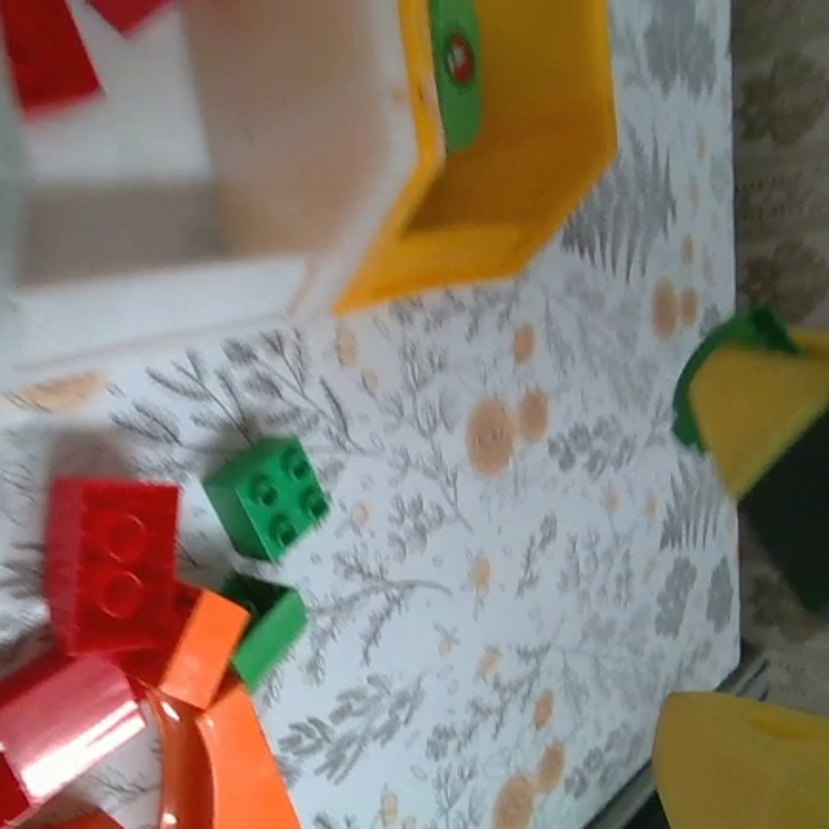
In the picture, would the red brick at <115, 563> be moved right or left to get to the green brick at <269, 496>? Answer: right
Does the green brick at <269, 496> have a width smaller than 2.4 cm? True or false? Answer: false
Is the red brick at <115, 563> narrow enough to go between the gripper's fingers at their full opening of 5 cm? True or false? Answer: true
